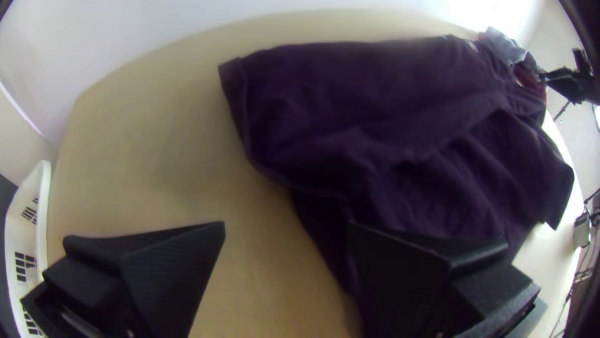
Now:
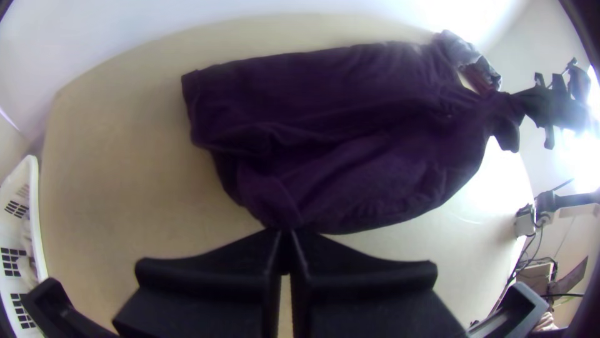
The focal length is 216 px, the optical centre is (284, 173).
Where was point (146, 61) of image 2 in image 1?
[177, 60]
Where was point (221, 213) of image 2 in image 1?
[279, 248]
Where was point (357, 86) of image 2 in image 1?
[431, 80]
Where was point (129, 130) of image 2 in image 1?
[154, 136]
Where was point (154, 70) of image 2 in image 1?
[187, 68]
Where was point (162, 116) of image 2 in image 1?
[196, 117]
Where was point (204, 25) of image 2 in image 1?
[242, 23]
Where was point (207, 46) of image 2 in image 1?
[248, 41]
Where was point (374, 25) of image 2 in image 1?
[423, 22]
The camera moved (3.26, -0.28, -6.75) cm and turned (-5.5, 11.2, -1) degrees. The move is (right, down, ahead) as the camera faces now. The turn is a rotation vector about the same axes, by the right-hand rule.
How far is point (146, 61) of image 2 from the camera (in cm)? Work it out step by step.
Same point in image 1: (177, 60)
Lens distortion: too large to triangulate
Estimated depth ≈ 27.6 cm
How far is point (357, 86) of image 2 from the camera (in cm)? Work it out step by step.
Same point in image 1: (431, 80)
Lens distortion: too large to triangulate
Estimated depth ≈ 29.3 cm
